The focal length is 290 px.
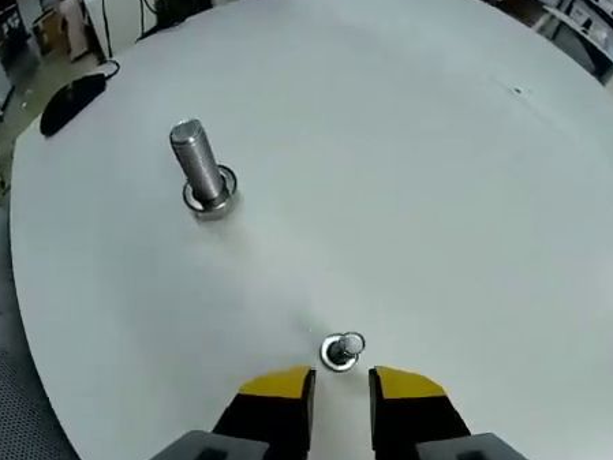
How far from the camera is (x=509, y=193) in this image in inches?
7.74

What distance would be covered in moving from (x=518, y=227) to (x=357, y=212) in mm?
131

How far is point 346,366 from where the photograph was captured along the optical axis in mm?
136

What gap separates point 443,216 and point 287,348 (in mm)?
134

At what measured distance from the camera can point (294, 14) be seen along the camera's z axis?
35.4 centimetres

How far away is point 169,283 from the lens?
0.164 metres

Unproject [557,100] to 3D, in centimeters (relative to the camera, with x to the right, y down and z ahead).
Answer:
(39.0, -21.6, 29.2)

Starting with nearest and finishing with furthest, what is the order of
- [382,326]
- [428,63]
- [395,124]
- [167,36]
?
1. [382,326]
2. [395,124]
3. [428,63]
4. [167,36]

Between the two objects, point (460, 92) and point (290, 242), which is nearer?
point (290, 242)

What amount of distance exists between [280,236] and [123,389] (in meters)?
0.143

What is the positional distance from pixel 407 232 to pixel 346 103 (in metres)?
0.134

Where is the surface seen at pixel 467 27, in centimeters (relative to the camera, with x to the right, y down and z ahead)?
(29.1, -39.0, 38.2)

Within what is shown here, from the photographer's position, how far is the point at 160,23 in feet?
1.160

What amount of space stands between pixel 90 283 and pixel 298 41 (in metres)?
0.333

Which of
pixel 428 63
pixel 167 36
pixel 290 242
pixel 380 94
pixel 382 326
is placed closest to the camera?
pixel 382 326

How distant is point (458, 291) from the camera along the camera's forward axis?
16.0cm

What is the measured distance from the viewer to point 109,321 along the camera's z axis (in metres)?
0.151

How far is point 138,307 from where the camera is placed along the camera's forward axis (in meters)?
0.156

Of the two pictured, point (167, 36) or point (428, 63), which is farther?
point (167, 36)

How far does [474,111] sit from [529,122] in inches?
3.42

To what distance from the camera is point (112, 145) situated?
0.740 feet

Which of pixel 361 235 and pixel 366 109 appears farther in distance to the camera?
pixel 366 109

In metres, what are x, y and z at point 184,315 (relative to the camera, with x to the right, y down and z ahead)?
(-0.072, 0.050, 0.155)
